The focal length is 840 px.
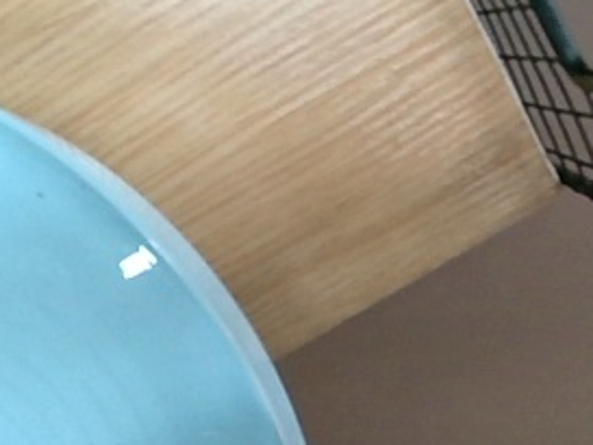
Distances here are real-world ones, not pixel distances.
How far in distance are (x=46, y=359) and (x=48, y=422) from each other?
0.016 meters

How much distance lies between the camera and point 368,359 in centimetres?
38.9

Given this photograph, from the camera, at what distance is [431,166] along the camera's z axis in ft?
0.687

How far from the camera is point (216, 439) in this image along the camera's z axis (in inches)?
6.61

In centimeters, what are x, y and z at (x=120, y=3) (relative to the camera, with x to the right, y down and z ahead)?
(-4.0, -5.0, 20.2)

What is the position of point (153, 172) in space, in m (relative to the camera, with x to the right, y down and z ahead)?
(-0.034, -0.012, 0.210)

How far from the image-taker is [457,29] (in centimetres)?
20.2

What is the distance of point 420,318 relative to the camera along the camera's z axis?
0.385m

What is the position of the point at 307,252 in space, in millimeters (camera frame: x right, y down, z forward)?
(3, 8, 215)

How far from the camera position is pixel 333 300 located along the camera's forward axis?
0.713 feet

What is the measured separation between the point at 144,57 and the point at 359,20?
0.051m

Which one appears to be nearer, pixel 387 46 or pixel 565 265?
pixel 387 46

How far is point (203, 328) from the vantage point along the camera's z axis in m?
0.160

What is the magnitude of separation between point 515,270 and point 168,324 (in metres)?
0.251

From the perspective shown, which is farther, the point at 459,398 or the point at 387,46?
the point at 459,398

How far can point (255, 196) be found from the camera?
212 mm

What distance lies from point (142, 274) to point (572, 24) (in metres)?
0.263

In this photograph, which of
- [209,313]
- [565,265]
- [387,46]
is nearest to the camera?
[209,313]

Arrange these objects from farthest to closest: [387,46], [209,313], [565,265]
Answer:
[565,265], [387,46], [209,313]

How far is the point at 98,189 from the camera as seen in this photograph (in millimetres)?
144

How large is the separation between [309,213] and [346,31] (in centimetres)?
4.5

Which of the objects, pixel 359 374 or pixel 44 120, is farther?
pixel 359 374
